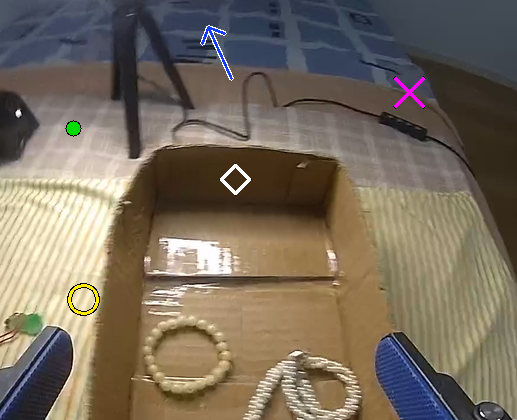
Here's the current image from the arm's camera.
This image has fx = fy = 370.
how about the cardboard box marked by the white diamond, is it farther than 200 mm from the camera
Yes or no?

Yes

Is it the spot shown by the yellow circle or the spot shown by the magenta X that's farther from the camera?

The spot shown by the magenta X is further.

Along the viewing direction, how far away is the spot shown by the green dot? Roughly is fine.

It's about 402 mm away.

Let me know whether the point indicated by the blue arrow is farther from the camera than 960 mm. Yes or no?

No

